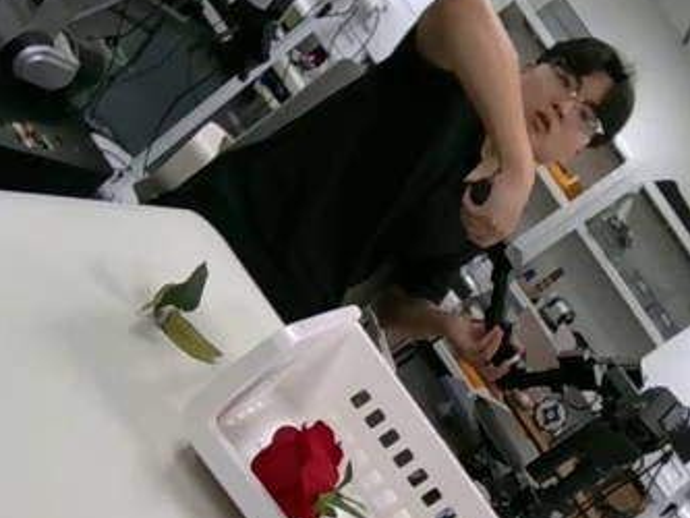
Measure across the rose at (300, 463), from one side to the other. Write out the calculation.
True size ~ 6.1 cm
Edge pixels: (274, 433), (327, 494)
Apparent size = sqrt((327 - 274)**2 + (494 - 433)**2) = 81 px
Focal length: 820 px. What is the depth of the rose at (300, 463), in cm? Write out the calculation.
Distance from the camera = focal length * true size / apparent size = 820 * 6.1 / 81 = 61.8 cm
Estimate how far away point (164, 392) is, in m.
0.640
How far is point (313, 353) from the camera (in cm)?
78.5
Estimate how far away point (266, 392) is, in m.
0.765
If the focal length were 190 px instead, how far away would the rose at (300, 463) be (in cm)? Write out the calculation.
Distance from the camera = focal length * true size / apparent size = 190 * 6.1 / 81 = 14.3 cm
